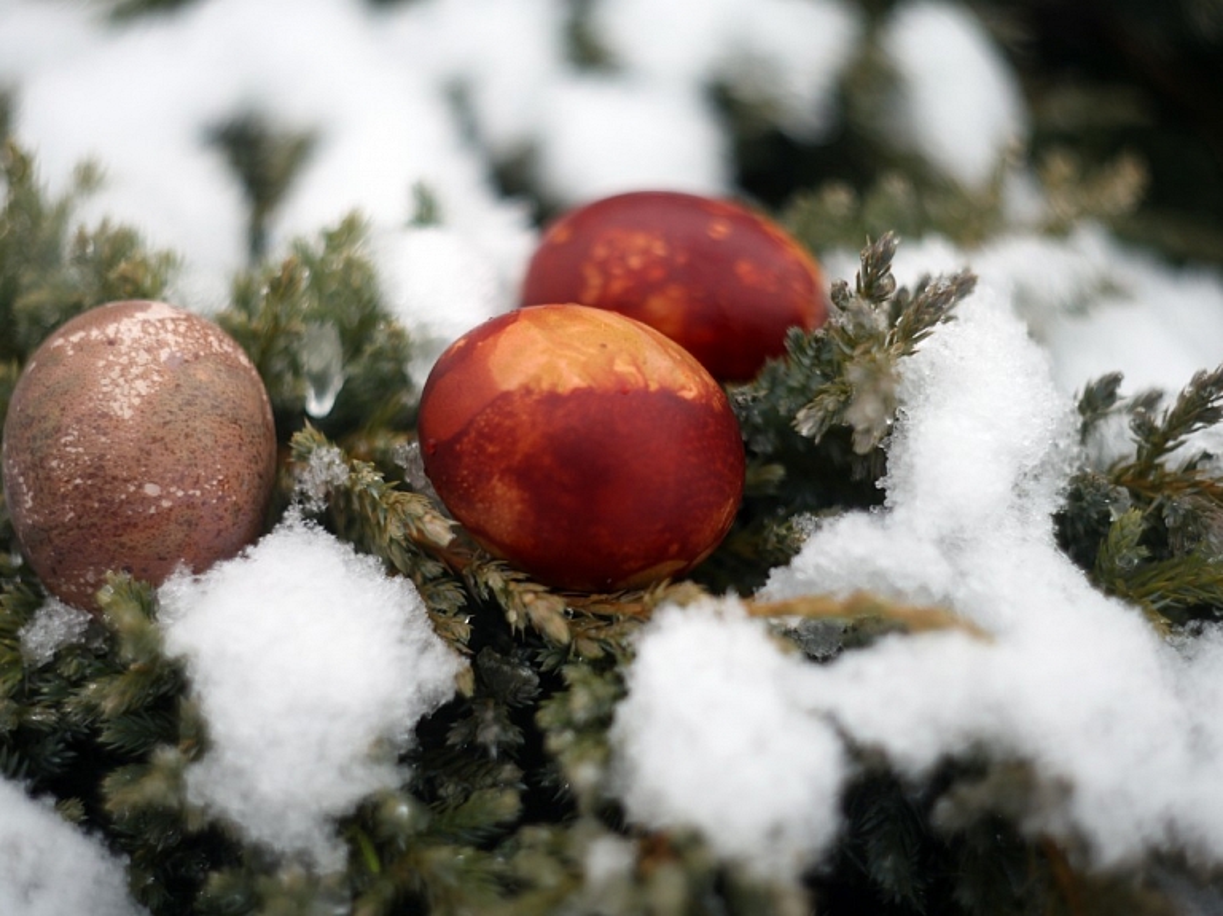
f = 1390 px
Q1. What's the physical length of the ice droplet located at (322,367), in centimeters? Tell me briefly.
A1. Maybe 1.8 centimeters.

Q2. Any idea how wide the ice droplet located at (322,367) is, in centimeters? Tell me briefly.
A2. About 0.8 centimeters.

Q3. Across, is the egg located at (582,448) bigger than 8 centimeters? Answer yes or no.
A3. No.

Q4. I'd like the distance from the camera to the ice droplet located at (322,367). (Unit: centimeters) Tell me briefly.
A4. Estimated at 26.1 centimeters.

Q5. Measure the egg located at (582,448) to the ice droplet located at (322,367), straight line. (Unit: centimeters) Tell me briefly.
A5. Around 6.4 centimeters, point to point.

